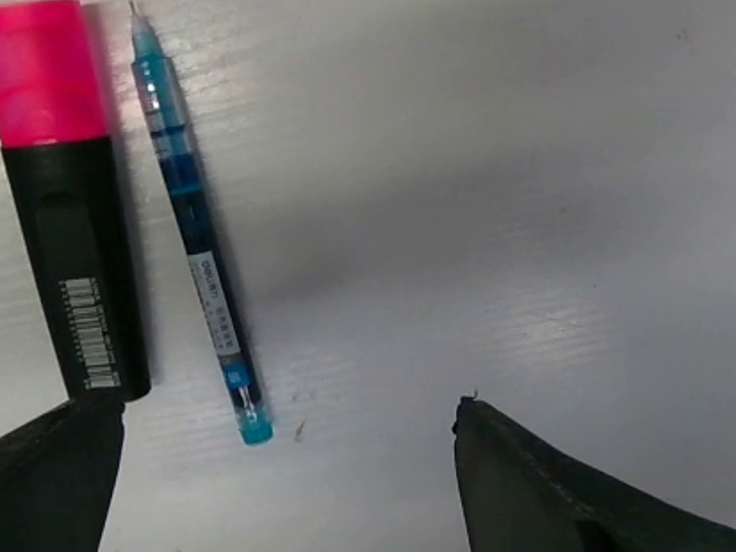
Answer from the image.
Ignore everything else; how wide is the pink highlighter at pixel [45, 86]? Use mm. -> roughly 25 mm
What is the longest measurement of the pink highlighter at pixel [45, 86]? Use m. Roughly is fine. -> It comes to about 0.10 m.
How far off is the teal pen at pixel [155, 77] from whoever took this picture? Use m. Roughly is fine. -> That's 0.17 m.
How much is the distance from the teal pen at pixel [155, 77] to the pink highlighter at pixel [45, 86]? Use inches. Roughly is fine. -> 1 in
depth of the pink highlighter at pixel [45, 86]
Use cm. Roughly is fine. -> Its depth is about 17 cm.
